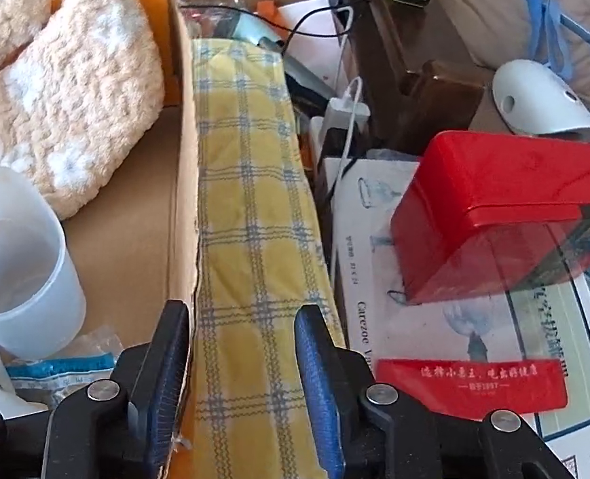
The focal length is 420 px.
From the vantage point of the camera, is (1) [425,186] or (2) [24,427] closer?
(2) [24,427]

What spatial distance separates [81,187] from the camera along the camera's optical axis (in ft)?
0.686

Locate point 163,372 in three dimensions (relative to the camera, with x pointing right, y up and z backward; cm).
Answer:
(-2.8, -2.9, -8.5)

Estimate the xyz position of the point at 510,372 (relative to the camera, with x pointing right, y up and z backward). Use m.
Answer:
(0.174, -0.108, -0.291)

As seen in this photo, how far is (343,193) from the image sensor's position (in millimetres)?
369

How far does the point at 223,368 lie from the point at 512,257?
21.6 centimetres

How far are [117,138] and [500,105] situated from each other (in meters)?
0.642

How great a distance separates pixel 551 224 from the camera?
244 mm

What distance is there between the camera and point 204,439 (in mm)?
166

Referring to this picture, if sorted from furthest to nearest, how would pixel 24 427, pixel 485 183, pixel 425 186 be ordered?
pixel 425 186, pixel 485 183, pixel 24 427

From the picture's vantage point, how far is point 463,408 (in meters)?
0.271

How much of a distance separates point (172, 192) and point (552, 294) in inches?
13.72

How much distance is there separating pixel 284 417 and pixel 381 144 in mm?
379

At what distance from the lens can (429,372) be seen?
281 mm

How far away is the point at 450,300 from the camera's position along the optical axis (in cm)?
32.6

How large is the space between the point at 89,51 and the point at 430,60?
33.8cm

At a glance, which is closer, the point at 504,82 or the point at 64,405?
the point at 64,405

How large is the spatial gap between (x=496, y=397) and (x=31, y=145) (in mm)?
363

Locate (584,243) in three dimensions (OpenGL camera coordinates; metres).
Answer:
(0.237, -0.009, -0.281)

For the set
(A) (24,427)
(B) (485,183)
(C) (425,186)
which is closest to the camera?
(A) (24,427)

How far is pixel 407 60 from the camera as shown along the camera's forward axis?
0.408 metres

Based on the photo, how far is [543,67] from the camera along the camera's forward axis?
598mm

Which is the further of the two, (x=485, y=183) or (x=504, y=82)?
(x=504, y=82)
